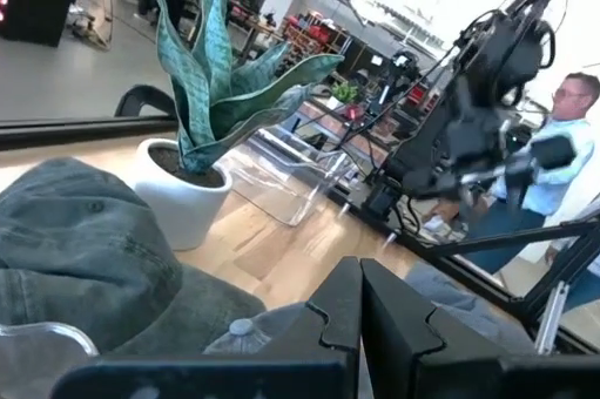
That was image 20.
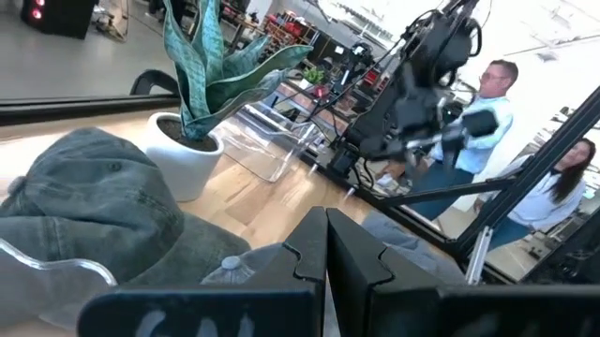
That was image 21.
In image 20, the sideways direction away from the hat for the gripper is right.
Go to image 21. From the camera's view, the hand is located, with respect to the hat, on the right.
